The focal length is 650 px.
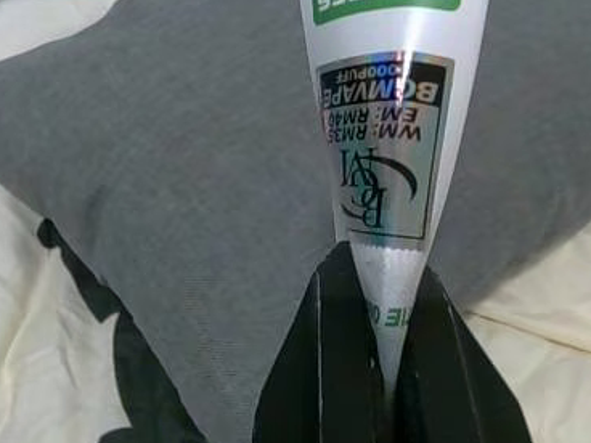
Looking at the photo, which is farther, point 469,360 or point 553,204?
point 553,204

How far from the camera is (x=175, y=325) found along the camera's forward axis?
0.799ft

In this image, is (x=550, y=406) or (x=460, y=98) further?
(x=550, y=406)

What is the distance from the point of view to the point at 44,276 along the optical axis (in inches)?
13.69

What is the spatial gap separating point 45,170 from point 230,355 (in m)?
0.132

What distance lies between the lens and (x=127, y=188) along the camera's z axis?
27.1 centimetres

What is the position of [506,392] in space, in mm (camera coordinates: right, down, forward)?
(24, 19, 75)

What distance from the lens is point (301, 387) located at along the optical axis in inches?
2.88

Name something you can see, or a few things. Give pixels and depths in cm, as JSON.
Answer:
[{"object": "white snack wrapper", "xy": [399, 74], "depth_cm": 7.4}]

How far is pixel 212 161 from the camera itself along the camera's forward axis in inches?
10.48

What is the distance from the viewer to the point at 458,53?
0.073 m

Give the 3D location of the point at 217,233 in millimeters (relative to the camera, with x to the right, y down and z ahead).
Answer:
(-29, 4, 248)

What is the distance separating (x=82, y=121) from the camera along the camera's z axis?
29.5 cm

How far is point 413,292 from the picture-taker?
78 millimetres

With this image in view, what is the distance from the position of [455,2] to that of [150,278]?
201 millimetres

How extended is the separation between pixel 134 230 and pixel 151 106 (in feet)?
0.198
